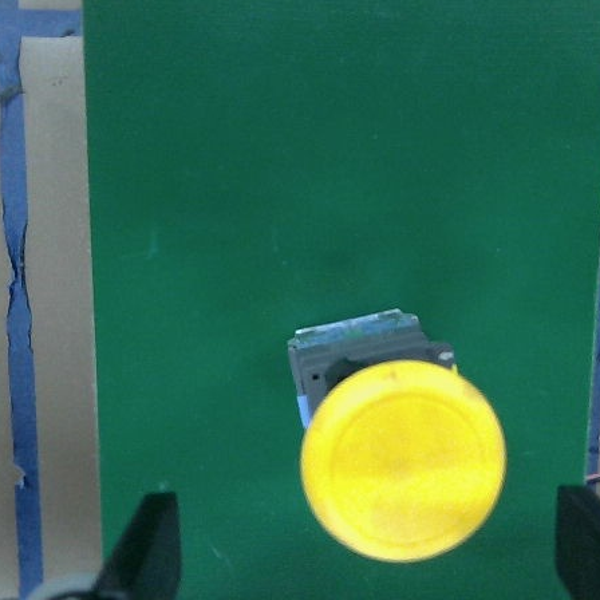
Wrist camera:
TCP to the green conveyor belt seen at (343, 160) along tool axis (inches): 1.1
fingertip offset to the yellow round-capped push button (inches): right: 0.2, up: 0.9 and back: 1.2
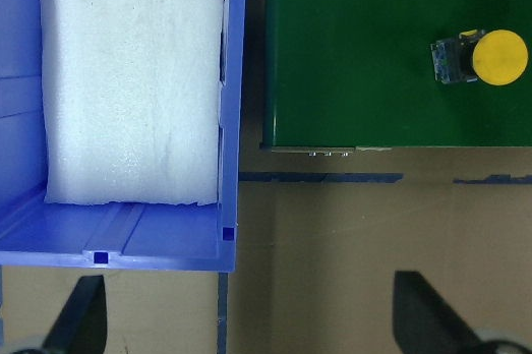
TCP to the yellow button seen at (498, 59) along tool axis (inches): 7.1
